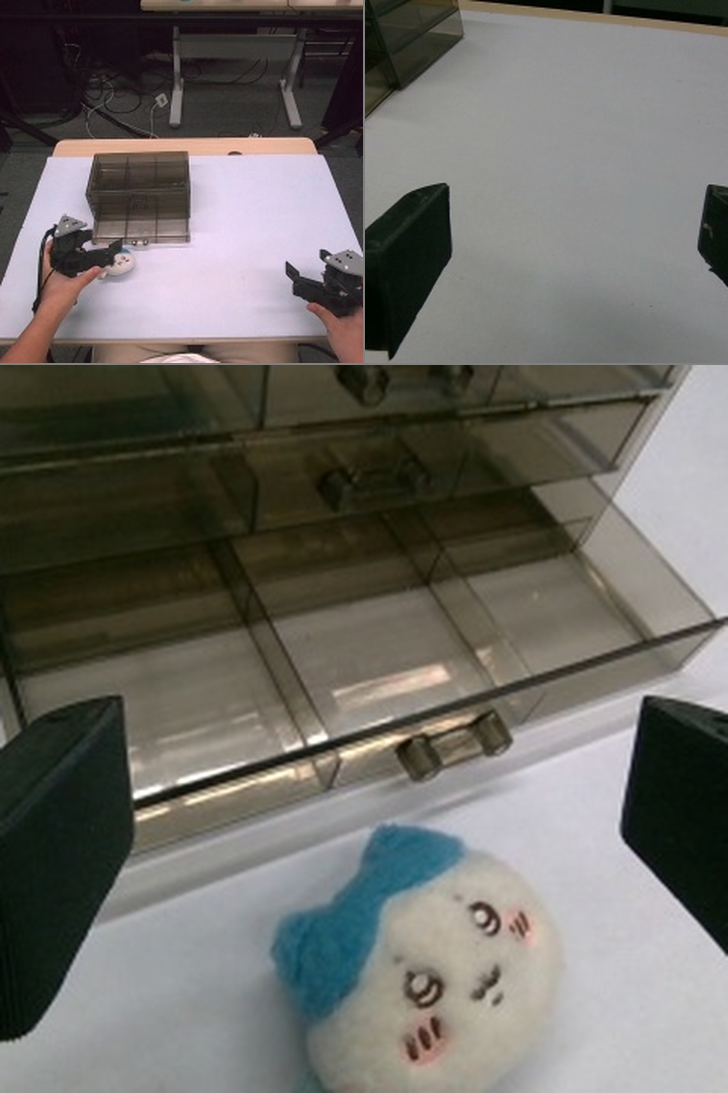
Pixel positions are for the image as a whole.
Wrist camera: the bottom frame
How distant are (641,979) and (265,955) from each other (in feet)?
0.332

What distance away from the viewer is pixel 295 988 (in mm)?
137

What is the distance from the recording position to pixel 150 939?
158 millimetres

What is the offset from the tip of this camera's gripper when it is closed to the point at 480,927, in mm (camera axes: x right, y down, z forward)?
(19, 39, 25)

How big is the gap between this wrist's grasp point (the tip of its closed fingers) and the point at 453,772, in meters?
0.096

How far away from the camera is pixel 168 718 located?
19.2 centimetres

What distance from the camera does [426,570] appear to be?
24.9cm

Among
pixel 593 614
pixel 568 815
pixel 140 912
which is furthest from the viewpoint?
pixel 593 614

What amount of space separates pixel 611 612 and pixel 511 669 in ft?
0.195

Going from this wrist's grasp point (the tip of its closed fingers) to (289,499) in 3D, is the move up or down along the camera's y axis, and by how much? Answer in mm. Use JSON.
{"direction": "up", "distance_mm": 67}

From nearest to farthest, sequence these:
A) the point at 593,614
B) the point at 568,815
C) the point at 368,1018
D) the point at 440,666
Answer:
the point at 368,1018, the point at 568,815, the point at 440,666, the point at 593,614

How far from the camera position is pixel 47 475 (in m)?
0.147

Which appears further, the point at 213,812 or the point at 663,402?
the point at 663,402

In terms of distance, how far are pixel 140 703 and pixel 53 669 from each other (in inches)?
1.12

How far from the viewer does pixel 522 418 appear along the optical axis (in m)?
0.202

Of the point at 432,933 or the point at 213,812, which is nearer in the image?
the point at 432,933

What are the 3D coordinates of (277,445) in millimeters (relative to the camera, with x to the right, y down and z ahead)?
(-23, -73, 169)

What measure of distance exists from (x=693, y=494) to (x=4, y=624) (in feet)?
1.025

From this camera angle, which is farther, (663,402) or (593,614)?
(593,614)

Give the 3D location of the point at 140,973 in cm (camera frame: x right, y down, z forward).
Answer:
(-5.3, 5.8, 15.3)

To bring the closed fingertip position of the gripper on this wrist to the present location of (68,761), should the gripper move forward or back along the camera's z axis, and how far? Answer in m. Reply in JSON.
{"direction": "back", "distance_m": 0.035}

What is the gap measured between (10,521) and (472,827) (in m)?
0.145

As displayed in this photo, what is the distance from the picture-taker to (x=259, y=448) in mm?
168

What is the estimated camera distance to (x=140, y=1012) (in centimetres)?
14.8

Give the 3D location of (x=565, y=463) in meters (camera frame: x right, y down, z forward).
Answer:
(0.070, -0.092, 0.230)

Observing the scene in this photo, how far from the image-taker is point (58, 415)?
0.138 m
